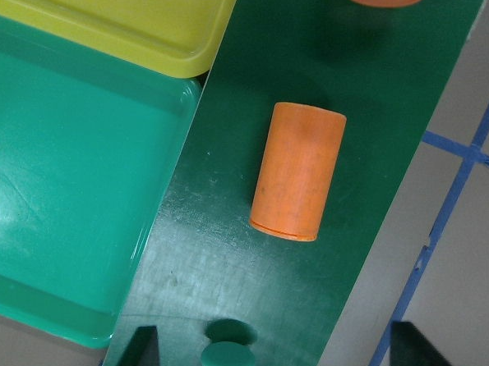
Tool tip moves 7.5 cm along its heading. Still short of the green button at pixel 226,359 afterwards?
yes

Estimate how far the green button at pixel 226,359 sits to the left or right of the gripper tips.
left 2.4 cm

